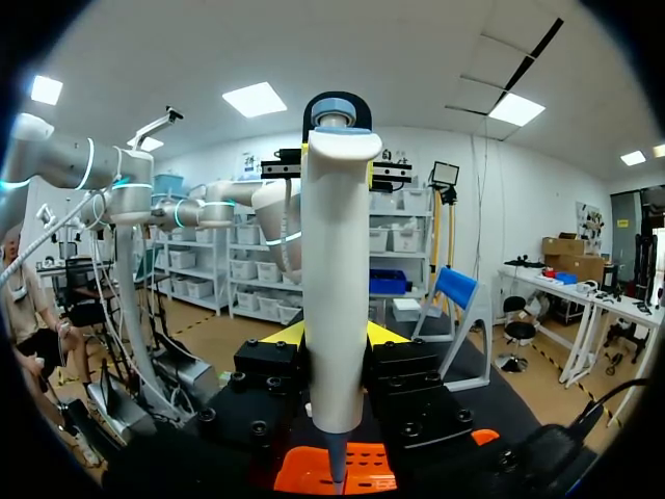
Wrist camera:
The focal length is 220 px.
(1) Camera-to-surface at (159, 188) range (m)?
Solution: Around 2.66m.
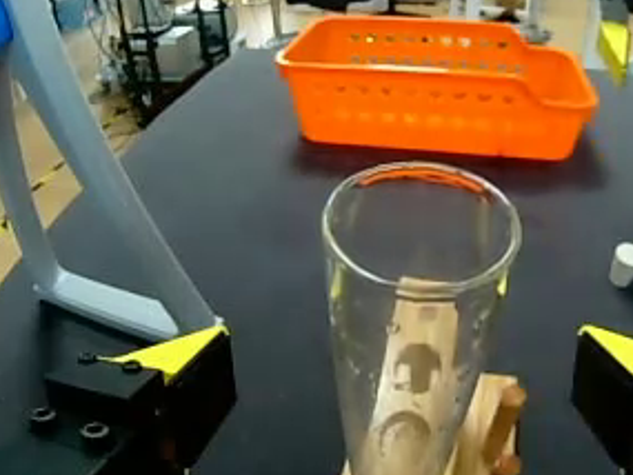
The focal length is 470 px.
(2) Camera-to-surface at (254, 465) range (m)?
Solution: Around 0.23m.
